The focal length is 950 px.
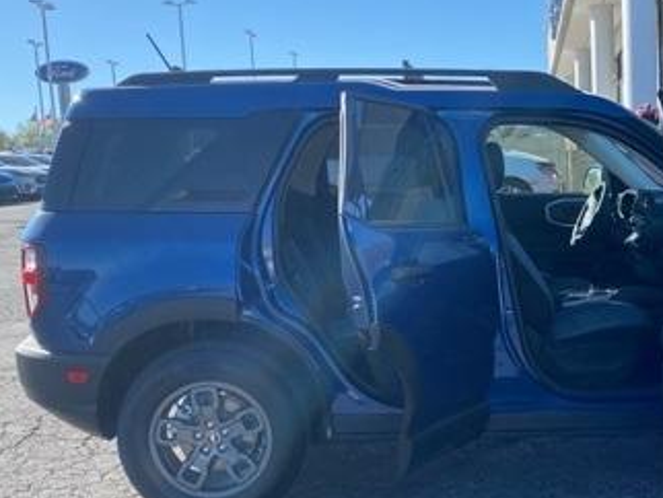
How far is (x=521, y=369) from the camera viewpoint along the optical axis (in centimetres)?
403

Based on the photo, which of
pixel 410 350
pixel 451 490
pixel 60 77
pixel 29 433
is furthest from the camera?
pixel 60 77

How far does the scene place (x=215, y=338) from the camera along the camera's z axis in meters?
4.21

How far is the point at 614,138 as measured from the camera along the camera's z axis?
4.22 meters

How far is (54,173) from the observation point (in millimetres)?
4349

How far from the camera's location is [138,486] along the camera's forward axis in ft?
14.0

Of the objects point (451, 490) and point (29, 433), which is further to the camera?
point (29, 433)

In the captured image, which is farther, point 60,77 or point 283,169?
point 60,77

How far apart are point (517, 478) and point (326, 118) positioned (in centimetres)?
195

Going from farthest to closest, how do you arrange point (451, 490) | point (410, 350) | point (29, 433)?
point (29, 433) > point (451, 490) > point (410, 350)

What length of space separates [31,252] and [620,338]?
8.57 feet

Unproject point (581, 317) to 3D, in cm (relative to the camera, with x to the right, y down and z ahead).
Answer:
(114, 31, 424)

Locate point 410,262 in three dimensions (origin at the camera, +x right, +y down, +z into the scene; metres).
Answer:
(0.32, 0.05, 3.78)

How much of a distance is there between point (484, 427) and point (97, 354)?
1699mm

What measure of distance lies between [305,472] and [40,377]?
136cm

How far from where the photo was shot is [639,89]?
17.9 m

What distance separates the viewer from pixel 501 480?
4.51m

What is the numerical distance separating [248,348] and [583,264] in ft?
6.97

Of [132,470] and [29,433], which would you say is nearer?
[132,470]

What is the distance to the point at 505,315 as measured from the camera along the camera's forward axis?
158 inches

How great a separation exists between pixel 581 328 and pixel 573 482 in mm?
791

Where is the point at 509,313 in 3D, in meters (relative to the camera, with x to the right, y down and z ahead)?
(0.76, 0.28, 4.01)

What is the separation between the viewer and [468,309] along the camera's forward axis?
3860 mm
